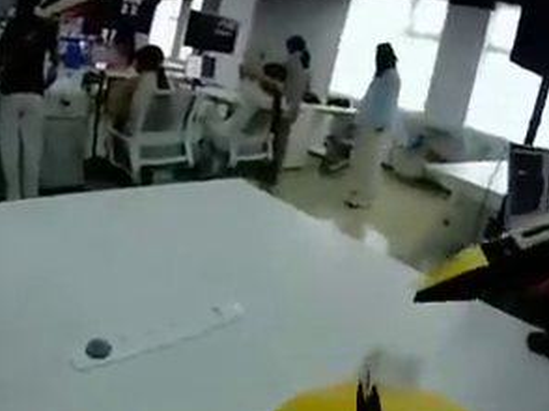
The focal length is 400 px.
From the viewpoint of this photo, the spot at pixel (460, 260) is 8 in away.
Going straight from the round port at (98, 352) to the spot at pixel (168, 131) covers 90 in.
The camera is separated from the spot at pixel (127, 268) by 28 in.
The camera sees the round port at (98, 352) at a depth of 19 in.
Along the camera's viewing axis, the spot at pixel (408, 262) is 108 in out.
